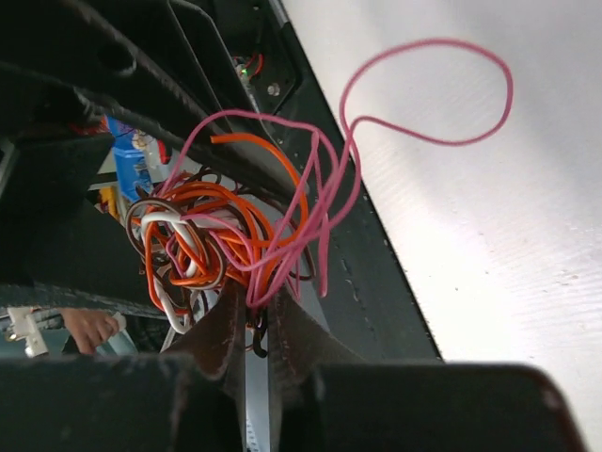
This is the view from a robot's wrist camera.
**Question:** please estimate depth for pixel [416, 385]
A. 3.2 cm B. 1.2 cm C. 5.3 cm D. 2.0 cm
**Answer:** A. 3.2 cm

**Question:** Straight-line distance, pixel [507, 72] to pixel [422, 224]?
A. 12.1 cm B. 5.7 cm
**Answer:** A. 12.1 cm

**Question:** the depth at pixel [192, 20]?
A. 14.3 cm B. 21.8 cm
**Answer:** A. 14.3 cm

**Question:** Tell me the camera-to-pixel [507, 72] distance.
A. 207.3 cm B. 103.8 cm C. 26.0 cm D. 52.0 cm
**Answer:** C. 26.0 cm

